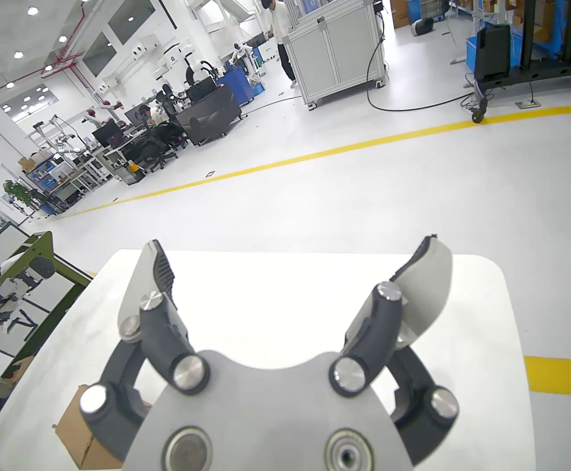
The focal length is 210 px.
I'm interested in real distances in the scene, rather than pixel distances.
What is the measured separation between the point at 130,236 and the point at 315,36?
9.866 feet

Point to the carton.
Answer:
(75, 428)

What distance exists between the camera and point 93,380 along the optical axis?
1.255 feet

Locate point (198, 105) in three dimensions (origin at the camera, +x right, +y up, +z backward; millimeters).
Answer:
(-1222, 1717, -3015)

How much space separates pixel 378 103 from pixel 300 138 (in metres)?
0.883

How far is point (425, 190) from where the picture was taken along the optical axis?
3.779ft

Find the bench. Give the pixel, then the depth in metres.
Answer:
(286, 290), 0.353 metres

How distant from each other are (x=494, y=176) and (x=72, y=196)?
5.509 meters

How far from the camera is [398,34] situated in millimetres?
4135

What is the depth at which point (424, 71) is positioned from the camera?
227.6 centimetres

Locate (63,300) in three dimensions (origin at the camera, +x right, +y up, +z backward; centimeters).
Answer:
(-96.9, -34.0, -85.6)

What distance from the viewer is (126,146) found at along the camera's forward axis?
119.84 inches

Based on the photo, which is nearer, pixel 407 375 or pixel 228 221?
pixel 407 375

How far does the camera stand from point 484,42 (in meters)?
1.199

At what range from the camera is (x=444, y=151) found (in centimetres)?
129.1

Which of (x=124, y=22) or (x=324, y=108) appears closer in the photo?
(x=324, y=108)

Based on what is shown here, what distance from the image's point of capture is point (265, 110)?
12.382 feet

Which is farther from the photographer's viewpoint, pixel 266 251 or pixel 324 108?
pixel 324 108

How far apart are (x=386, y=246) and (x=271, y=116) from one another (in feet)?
10.192
